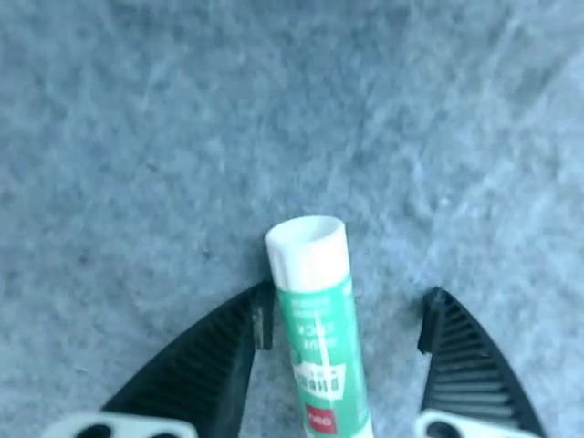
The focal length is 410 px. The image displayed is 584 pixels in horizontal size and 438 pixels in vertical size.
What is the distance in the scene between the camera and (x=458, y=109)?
10.2cm

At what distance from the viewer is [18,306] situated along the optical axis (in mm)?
120

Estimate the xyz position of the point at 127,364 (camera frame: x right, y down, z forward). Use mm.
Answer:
(-54, 45, 127)

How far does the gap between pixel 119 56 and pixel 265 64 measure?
34 millimetres

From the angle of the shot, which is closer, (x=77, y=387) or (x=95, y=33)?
(x=95, y=33)

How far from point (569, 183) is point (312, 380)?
3.37 inches

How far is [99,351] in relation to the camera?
0.410ft

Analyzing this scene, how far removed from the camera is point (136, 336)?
12.4 centimetres

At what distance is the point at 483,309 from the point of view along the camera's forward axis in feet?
0.399

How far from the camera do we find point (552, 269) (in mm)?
117

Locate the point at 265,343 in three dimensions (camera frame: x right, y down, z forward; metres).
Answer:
(-0.010, 0.033, 0.110)

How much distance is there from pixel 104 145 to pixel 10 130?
0.023 meters

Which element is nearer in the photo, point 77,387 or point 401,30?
point 401,30

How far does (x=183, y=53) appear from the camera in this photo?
0.097 m

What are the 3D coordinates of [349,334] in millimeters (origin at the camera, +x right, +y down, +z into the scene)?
(12, 30, 108)

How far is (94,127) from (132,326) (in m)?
0.058

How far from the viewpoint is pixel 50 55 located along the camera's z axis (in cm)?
9.7

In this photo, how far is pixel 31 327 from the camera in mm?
122

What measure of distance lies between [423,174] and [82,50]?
8.9cm

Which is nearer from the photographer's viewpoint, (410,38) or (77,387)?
(410,38)

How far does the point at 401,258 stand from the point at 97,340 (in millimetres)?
93
